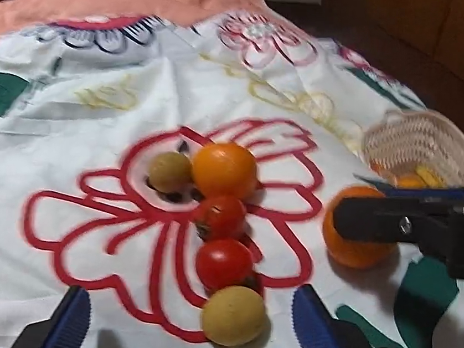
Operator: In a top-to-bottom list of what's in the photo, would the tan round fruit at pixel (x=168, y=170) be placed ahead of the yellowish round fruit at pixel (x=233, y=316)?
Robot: yes
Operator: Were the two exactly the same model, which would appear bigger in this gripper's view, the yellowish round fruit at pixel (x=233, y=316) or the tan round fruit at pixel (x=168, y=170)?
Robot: the yellowish round fruit
